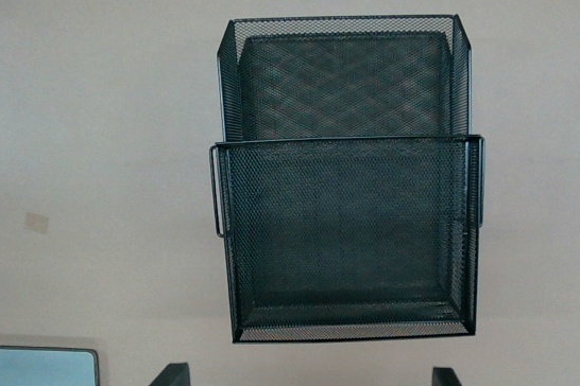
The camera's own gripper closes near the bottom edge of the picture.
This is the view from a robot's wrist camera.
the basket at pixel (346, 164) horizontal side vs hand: Right.
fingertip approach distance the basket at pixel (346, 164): 15 inches.
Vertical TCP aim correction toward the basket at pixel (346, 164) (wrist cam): Up.
